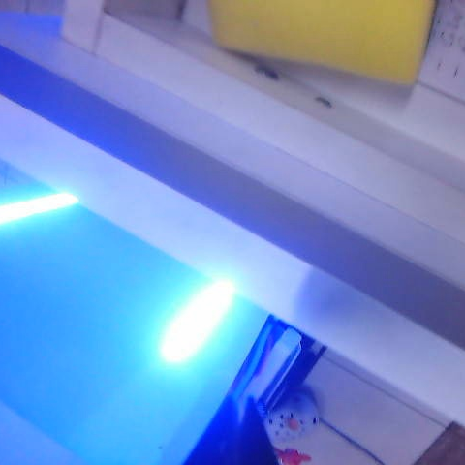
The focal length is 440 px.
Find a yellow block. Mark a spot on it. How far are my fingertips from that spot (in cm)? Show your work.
Where the fingertips would meet: at (238, 402), depth ~ 9.6 cm
Yellow block: at (369, 38), depth ~ 18.5 cm
Ahead = object depth - fingertip depth = 18.5 - 9.6 = 8.9 cm
Right of the fingertips ~ 4.6 cm
Down from the fingertips ~ -11.8 cm
Distance = sqrt(ahead**2 + right**2 + down**2) = sqrt(8.9**2 + 4.6**2 + (-11.8)**2) = 15.5 cm
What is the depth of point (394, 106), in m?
0.222
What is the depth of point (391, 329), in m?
0.113
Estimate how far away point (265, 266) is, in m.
0.119
